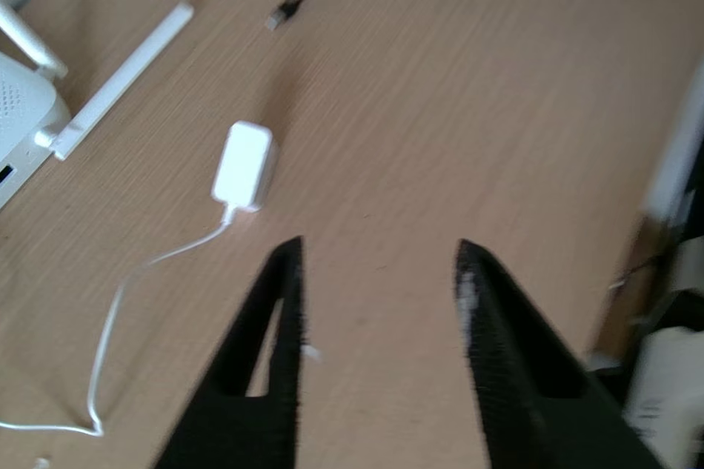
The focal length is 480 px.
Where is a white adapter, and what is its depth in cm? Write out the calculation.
Position in the image: (245, 167)
Opposite edges: (234, 207), (258, 125)
Span in the image = sqrt((258 - 234)**2 + (207 - 125)**2) = 85 px
True span ~ 6.4 cm
Distance from the camera = focal length * true span / span in the image = 480 * 6.4 / 85 = 36.1 cm
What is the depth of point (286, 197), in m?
0.421
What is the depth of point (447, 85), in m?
0.472
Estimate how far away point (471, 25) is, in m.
0.499
